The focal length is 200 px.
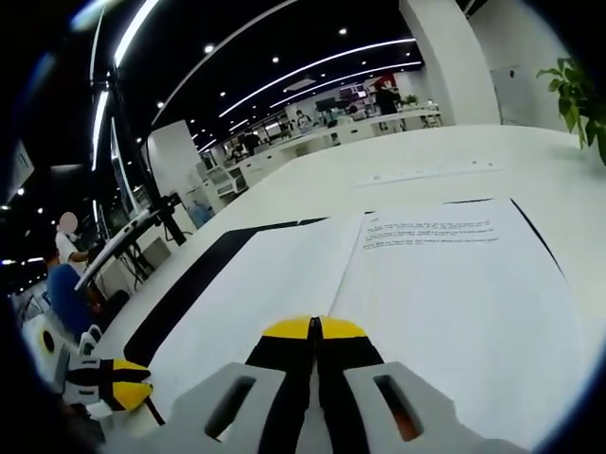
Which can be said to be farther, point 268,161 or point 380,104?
point 380,104

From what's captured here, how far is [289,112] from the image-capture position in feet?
16.89

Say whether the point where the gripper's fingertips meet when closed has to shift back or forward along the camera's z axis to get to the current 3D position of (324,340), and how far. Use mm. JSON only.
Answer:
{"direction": "back", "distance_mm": 45}

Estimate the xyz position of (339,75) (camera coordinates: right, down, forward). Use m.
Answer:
(0.872, -4.829, 4.698)

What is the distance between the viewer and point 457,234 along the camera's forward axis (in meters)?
0.14

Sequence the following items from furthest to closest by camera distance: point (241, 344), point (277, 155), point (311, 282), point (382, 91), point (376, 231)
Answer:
1. point (382, 91)
2. point (277, 155)
3. point (376, 231)
4. point (311, 282)
5. point (241, 344)

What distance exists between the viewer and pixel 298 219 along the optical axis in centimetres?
31.1

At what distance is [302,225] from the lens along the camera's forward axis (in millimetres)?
289

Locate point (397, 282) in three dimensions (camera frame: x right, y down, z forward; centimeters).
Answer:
(6.2, 3.6, 13.1)

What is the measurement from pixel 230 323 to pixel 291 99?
21.375 feet

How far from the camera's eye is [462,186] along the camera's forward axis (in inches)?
8.59

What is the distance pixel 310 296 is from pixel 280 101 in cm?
641.9

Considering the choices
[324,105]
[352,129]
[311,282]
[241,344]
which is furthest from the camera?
[324,105]

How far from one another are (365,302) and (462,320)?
6.8 centimetres

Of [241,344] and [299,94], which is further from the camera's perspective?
[299,94]

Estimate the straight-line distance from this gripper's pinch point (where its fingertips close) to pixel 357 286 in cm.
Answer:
4.2

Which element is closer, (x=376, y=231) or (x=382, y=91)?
(x=376, y=231)

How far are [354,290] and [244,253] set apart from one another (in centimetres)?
18.8

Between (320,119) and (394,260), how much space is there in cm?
583.3

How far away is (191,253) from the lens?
370mm

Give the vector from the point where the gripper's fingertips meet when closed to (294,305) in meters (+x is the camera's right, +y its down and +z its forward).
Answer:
(-0.018, -0.003, 0.028)

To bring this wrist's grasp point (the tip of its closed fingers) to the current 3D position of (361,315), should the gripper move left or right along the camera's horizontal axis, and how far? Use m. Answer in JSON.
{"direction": "right", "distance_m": 0.029}

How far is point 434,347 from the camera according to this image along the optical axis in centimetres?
8.0

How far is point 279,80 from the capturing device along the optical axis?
13.251 ft

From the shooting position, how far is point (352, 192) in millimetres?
331

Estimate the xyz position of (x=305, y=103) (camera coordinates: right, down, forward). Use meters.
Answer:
(-0.171, -3.922, 5.179)

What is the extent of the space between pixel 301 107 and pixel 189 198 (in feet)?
13.52
